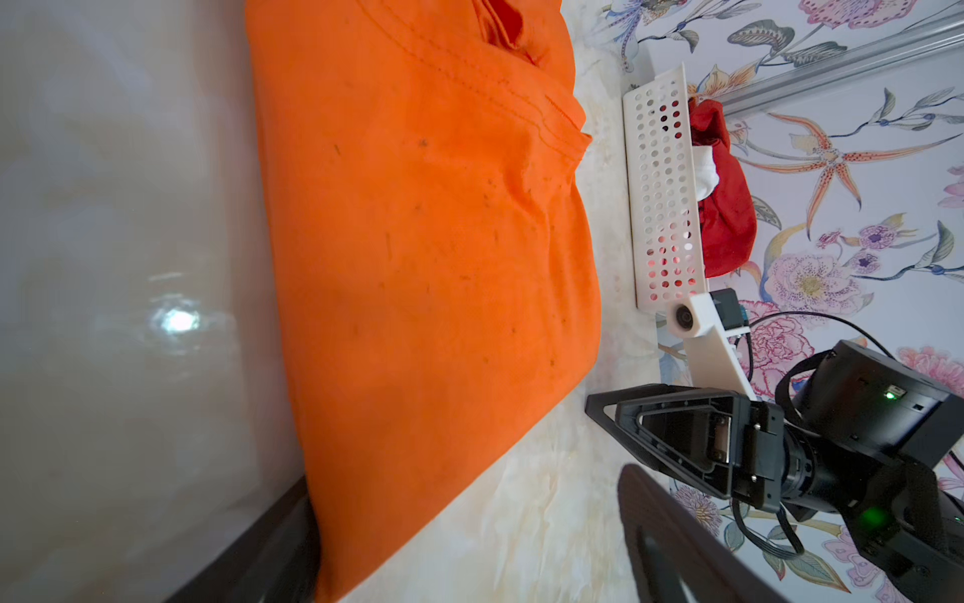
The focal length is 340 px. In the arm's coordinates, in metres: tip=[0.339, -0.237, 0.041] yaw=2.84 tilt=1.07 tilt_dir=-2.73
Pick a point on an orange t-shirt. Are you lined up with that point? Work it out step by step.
Orange t-shirt: pixel (428, 250)
Spot straight below the gripper: (434, 472)
Error right in the picture ~ -0.005 m
Error up in the picture ~ 0.066 m
Picture right, in the arm's axes = (cos(yaw), sin(yaw)) = (cos(2.84), sin(2.84)) = (-0.955, 0.297)
Picture up, in the arm's axes = (-sin(yaw), cos(yaw)) = (-0.297, -0.955)
Move = error right * picture right + error up * picture up = -0.005 * (-0.955, 0.297) + 0.066 * (-0.297, -0.955) = (-0.015, -0.065) m
Goal = tip + move = (0.339, -0.237) + (-0.015, -0.065) = (0.324, -0.302) m
Distance to move = sqrt((-0.015)**2 + (-0.065)**2) = 0.067 m
Lined up (within 0.02 m)? 0.067 >= 0.02, so no
